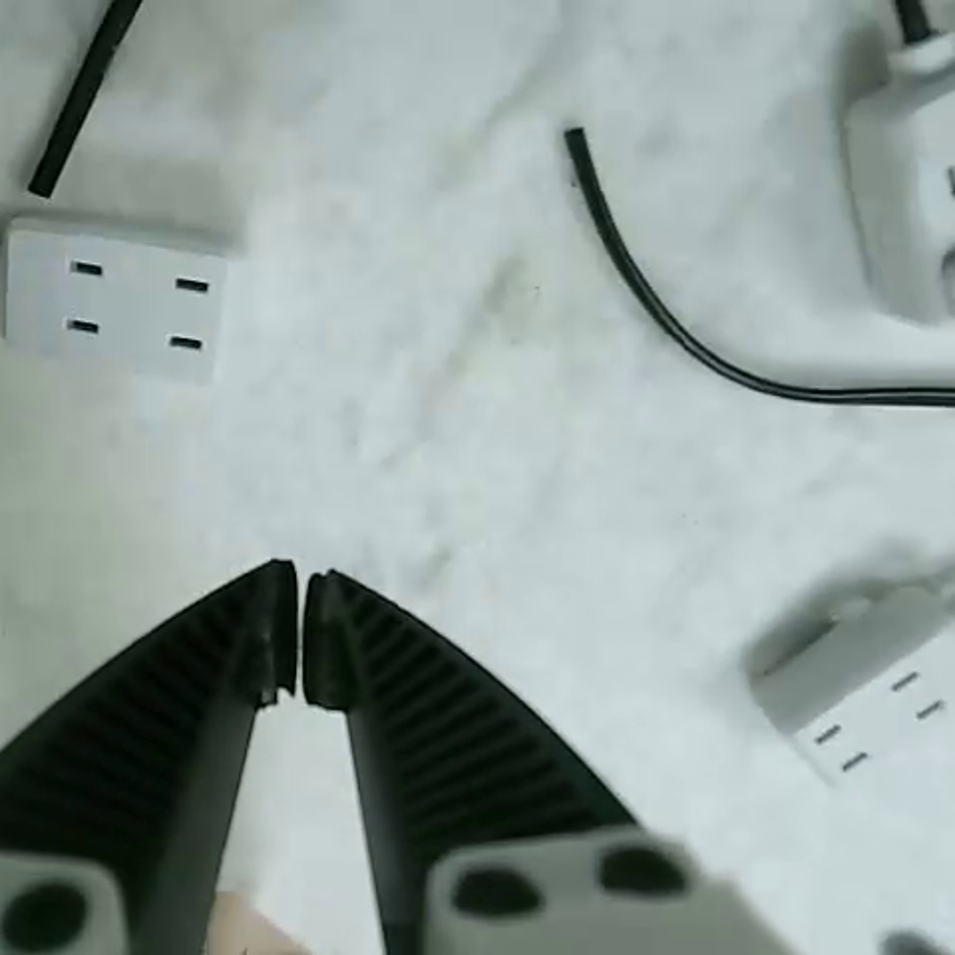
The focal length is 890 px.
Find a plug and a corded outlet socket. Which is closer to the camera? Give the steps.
Plug: at (884, 677), depth: about 21.7 cm
Corded outlet socket: at (124, 297), depth: about 18.3 cm
Depths: 18.3 < 21.7
Answer: corded outlet socket
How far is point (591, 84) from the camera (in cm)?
18.9
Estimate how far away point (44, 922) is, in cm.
7.1
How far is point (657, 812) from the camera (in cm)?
25.7
